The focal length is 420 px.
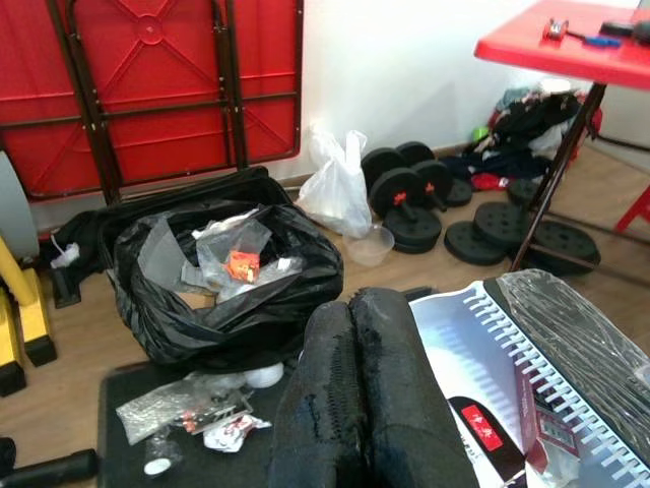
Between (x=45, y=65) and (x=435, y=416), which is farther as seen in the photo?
(x=45, y=65)

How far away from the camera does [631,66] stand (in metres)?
0.700

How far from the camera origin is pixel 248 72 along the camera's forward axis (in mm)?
1204

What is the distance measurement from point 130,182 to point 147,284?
52.3 centimetres

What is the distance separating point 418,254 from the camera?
4.456 feet

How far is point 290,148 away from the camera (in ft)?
4.631

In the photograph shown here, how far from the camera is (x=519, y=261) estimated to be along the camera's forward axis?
1.223 metres

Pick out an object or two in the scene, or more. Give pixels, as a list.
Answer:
- dustpan (542, 378)

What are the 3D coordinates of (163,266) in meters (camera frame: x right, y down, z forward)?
(-0.365, 0.052, 0.911)

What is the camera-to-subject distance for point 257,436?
2.780 feet

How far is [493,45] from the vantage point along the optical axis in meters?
0.774

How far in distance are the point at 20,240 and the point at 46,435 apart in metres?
0.459

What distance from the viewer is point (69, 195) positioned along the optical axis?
115.5 centimetres

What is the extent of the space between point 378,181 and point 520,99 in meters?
0.906

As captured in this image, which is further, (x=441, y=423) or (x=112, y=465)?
(x=112, y=465)

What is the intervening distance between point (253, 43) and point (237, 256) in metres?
0.618

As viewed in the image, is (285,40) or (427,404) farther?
(285,40)

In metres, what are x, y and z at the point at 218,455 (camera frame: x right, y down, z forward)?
(-0.217, 0.422, 0.815)
